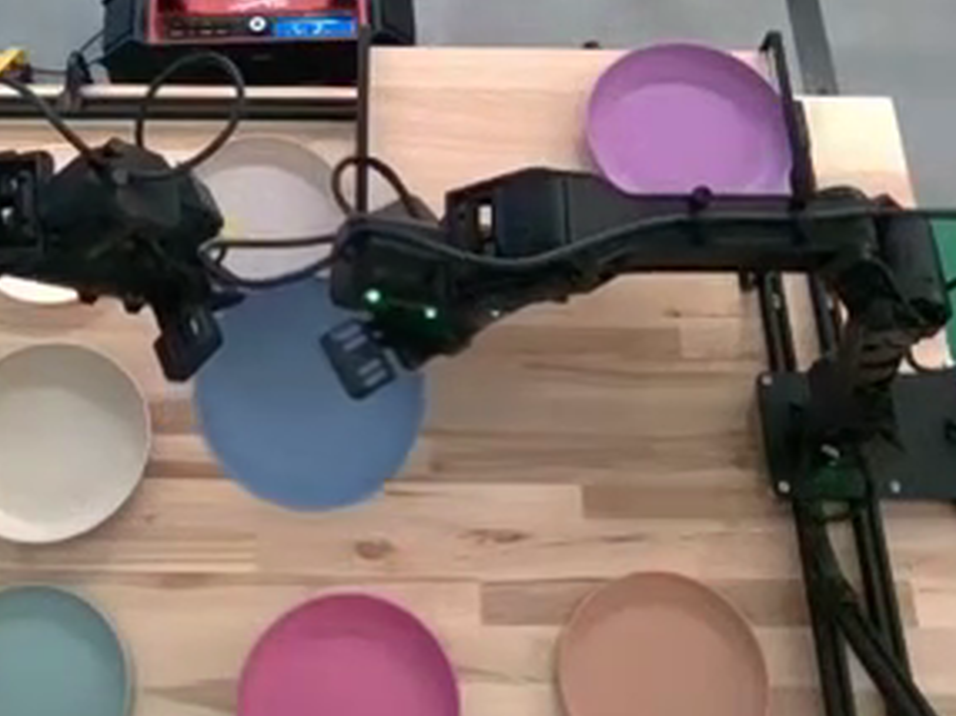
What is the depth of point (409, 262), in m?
0.68
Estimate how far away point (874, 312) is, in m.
0.67
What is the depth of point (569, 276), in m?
0.64
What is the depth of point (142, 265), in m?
0.78
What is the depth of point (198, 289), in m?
0.81
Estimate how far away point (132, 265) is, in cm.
77.6
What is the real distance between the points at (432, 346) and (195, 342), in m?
0.17
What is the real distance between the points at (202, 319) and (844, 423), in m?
0.55
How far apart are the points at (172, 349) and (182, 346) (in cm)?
1.1
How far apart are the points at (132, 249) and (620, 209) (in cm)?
34.2
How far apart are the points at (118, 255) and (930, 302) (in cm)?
54.2
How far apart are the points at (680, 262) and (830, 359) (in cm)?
33.6
